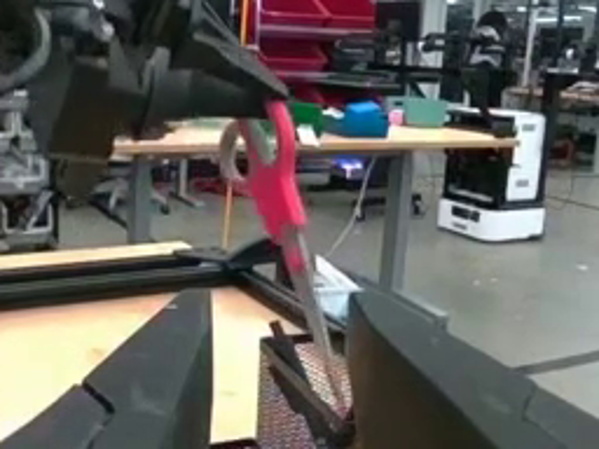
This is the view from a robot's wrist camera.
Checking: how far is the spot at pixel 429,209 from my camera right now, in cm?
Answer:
Approximately 507.0 centimetres.
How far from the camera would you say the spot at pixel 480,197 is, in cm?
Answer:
About 460.0 centimetres from the camera.
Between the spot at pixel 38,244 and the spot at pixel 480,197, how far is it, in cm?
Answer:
Just about 293.9 centimetres.
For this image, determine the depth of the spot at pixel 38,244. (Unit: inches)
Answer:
That's 93.1 inches.
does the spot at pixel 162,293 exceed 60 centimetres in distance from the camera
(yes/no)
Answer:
yes
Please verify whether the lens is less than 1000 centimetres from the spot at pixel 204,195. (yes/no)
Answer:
yes
